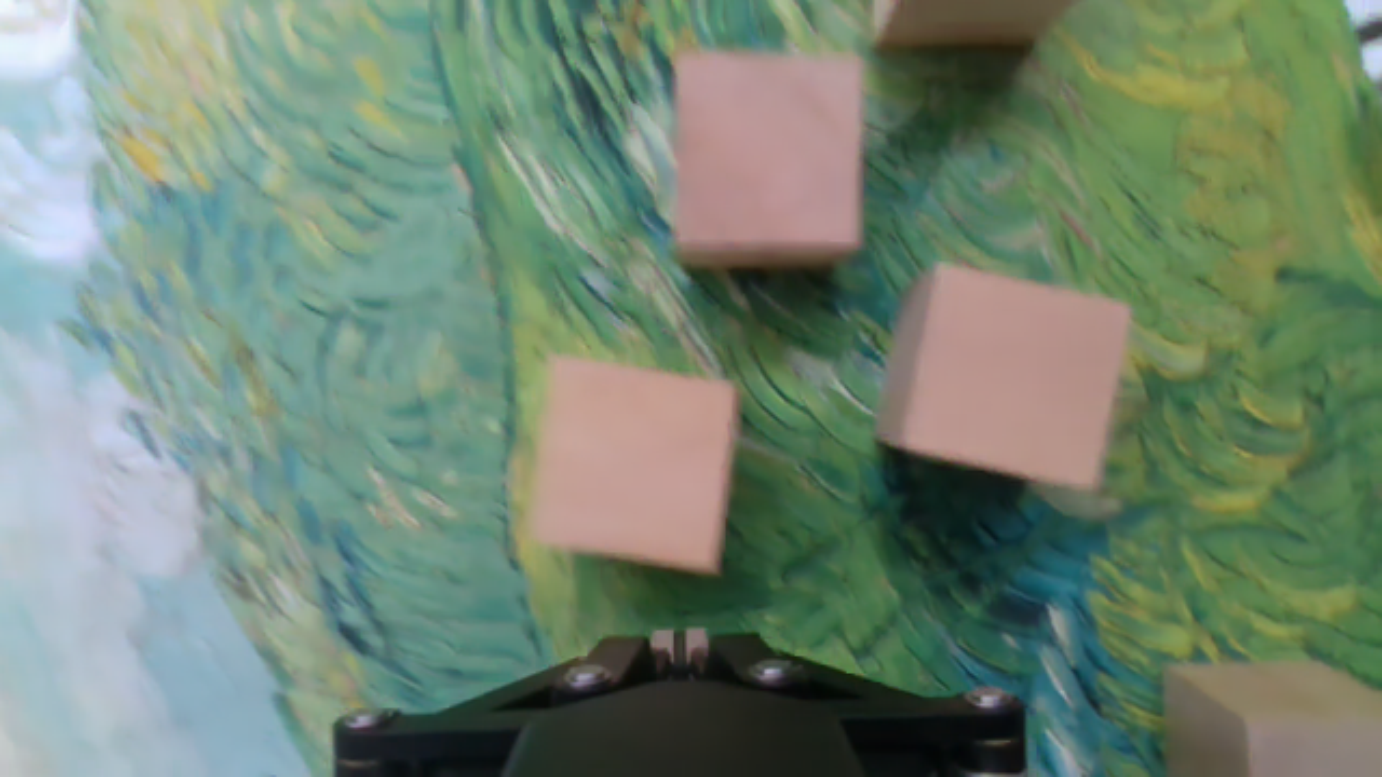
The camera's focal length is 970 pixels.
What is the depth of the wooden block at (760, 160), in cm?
29.8
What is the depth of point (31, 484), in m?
0.365
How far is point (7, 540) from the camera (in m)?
0.366
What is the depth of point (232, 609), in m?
0.365
